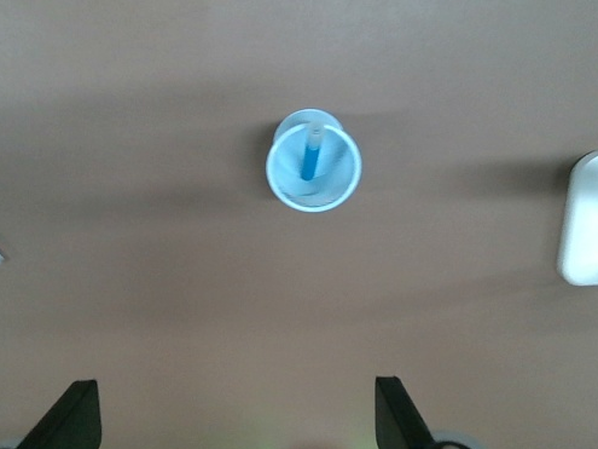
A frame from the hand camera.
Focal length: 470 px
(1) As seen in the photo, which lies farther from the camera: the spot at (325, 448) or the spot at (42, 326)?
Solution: the spot at (325, 448)
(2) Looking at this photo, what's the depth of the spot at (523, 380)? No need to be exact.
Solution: 68 cm
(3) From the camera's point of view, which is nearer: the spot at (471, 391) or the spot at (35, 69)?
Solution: the spot at (35, 69)
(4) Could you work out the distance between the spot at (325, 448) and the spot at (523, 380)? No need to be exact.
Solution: 31 cm
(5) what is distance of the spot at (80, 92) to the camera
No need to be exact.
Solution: 51 cm
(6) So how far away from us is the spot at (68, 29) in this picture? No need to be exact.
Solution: 48 cm
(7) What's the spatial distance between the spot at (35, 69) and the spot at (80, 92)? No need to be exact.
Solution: 5 cm
